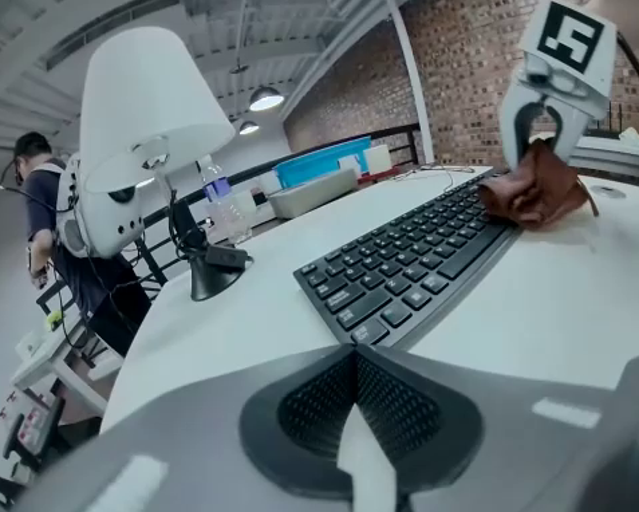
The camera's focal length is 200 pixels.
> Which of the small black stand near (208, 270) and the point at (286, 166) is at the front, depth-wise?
The small black stand near (208, 270)
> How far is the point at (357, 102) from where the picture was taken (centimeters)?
265.8 cm
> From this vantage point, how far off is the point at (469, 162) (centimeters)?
155.1 cm
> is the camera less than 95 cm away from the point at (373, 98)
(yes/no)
No
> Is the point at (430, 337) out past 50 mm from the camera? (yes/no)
Yes
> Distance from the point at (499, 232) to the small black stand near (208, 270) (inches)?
14.2 in
